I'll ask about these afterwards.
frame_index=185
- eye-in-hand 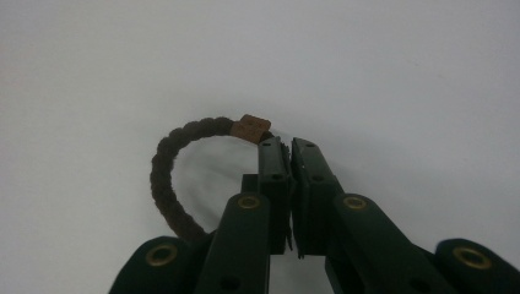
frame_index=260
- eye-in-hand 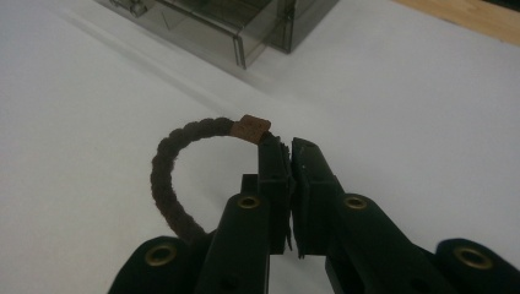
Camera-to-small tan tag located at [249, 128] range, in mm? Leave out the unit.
99
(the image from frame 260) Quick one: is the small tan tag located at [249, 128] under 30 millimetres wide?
yep
